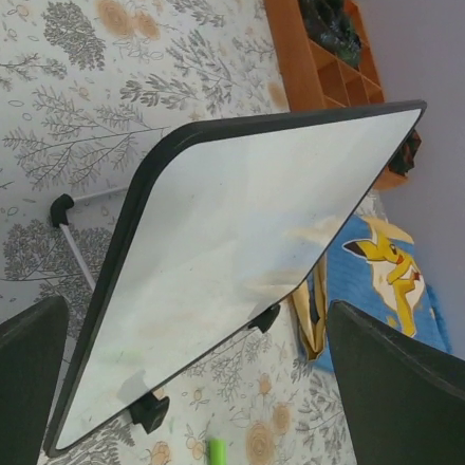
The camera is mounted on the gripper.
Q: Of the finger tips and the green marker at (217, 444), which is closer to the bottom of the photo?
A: The green marker at (217, 444) is nearer the bottom of the photo than the finger tips.
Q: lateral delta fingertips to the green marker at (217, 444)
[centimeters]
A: Maybe 1.2 centimeters right.
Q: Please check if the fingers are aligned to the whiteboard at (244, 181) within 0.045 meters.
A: Yes
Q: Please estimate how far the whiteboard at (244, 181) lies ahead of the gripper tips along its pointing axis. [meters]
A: That'd be 0.061 meters.
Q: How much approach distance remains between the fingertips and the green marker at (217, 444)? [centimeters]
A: 3.1 centimeters or so.
